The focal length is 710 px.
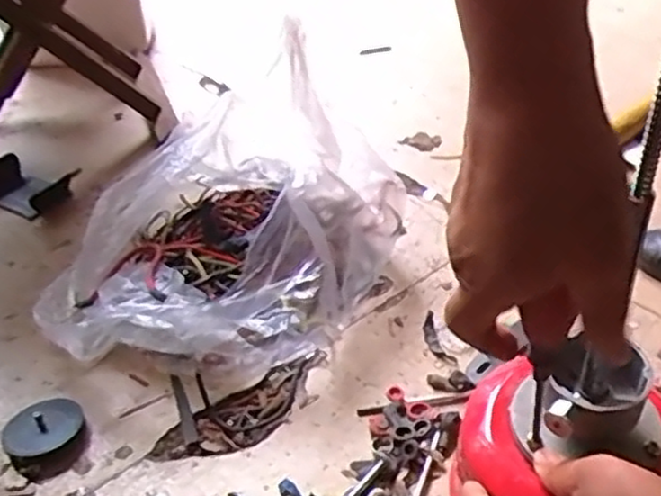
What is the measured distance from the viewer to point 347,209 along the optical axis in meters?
0.730

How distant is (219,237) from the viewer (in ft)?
2.191

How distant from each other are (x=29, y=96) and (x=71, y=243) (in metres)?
0.398

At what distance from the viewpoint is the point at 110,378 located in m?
0.598

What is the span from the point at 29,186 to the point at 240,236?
339 millimetres

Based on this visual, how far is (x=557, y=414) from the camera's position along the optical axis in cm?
38.0

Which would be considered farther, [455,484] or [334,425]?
[334,425]

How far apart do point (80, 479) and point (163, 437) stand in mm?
62

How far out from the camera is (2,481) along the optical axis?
0.524m

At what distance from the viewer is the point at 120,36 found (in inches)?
43.16

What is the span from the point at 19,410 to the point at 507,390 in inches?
14.98

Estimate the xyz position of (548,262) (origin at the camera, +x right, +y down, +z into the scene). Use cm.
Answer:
(8.4, 0.6, 27.0)

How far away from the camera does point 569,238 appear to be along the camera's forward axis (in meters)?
0.264

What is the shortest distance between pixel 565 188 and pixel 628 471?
158 millimetres

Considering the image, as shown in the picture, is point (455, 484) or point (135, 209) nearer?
point (455, 484)

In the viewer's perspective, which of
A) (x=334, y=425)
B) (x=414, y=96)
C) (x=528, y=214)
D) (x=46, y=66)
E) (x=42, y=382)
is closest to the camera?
(x=528, y=214)

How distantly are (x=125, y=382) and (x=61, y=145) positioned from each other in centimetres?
46.4

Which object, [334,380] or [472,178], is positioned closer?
[472,178]

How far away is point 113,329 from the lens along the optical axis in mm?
569

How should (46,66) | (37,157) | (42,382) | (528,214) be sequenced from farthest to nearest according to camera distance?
(46,66), (37,157), (42,382), (528,214)

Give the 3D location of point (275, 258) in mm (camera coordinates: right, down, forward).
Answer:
(-42, 8, 557)

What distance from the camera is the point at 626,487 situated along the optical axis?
1.064ft

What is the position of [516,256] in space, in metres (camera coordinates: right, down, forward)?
(0.073, 0.003, 0.273)
